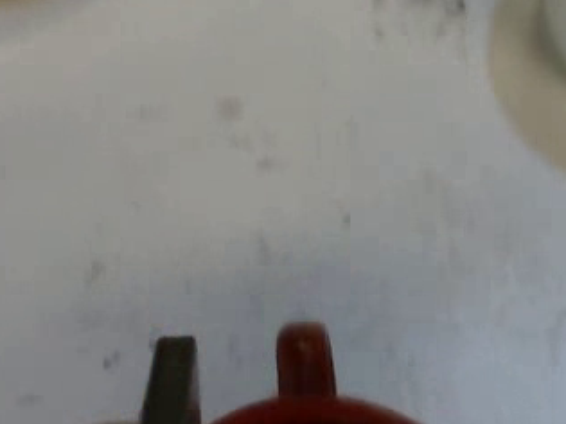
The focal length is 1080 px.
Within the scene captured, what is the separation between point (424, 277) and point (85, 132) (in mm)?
137

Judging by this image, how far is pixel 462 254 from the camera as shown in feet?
1.21

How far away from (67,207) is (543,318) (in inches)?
6.71

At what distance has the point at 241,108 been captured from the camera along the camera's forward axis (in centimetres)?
39.7

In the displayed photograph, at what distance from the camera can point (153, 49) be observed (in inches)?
16.17

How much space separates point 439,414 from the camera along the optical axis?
35.3 centimetres

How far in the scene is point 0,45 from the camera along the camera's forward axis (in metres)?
0.42

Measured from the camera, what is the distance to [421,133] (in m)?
0.39

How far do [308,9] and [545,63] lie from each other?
0.290 ft

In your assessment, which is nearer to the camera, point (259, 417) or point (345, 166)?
point (259, 417)

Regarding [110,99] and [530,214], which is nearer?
[530,214]

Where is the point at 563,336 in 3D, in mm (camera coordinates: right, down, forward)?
(90, 40, 356)

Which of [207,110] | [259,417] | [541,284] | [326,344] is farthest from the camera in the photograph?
[207,110]

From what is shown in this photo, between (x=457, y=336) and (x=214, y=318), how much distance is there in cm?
8.1

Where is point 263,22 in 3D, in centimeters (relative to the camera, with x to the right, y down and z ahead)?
(-0.7, -7.2, 40.8)

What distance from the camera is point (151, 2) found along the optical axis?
0.42 metres

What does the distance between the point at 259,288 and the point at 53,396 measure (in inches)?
3.13

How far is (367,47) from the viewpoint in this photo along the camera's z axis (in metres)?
0.40

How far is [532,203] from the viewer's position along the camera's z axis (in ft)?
1.22

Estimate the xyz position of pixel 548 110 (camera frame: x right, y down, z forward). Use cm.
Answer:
(9.2, -3.5, 38.2)

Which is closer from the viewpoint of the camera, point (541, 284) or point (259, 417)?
point (259, 417)

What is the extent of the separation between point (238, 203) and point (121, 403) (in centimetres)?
8.0

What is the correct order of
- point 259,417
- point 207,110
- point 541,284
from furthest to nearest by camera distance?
point 207,110
point 541,284
point 259,417
